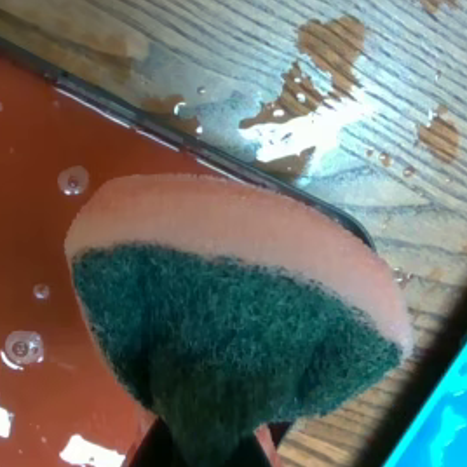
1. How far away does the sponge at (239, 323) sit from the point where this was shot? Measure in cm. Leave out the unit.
7.5
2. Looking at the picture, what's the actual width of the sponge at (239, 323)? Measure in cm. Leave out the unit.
3.9
